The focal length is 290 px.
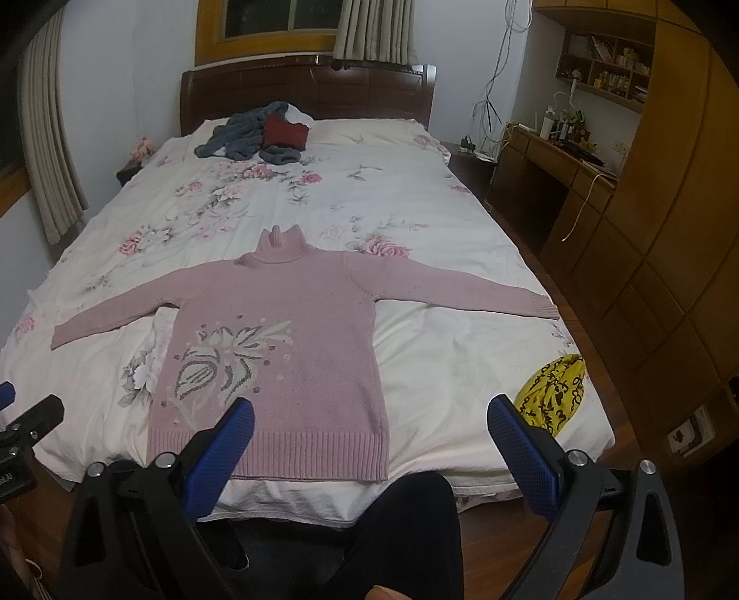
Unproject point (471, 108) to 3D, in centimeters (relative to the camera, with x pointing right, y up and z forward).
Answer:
(76.8, 147.5, 176.0)

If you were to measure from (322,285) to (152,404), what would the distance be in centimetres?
43.5

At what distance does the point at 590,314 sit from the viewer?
4.196ft

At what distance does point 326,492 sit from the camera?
0.360 metres

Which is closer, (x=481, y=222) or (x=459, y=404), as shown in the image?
(x=459, y=404)

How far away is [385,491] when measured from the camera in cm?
35.2

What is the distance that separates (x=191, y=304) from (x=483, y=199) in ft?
6.597

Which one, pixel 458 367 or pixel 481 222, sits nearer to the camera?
pixel 458 367

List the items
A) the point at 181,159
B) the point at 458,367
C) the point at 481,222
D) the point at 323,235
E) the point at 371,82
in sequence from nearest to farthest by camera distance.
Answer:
the point at 458,367
the point at 323,235
the point at 481,222
the point at 181,159
the point at 371,82

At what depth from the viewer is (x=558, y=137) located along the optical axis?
169.8 centimetres

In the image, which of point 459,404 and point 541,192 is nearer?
point 459,404

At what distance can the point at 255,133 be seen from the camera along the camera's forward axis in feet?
4.125

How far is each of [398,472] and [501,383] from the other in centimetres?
25.3

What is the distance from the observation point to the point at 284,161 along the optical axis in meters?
1.157

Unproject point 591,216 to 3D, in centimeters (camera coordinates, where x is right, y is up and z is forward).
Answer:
(124.1, 49.0, 122.5)

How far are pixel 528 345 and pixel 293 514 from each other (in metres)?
0.558

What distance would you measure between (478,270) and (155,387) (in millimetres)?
774

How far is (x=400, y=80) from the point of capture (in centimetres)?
154.3

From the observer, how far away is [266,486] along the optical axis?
0.352 metres

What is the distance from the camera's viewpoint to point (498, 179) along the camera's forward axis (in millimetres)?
2071

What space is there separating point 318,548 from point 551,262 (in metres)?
1.931

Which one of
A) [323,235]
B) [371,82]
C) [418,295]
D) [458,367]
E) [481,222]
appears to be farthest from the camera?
[371,82]

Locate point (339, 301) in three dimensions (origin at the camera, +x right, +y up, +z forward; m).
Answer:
(-0.063, -0.002, 0.602)
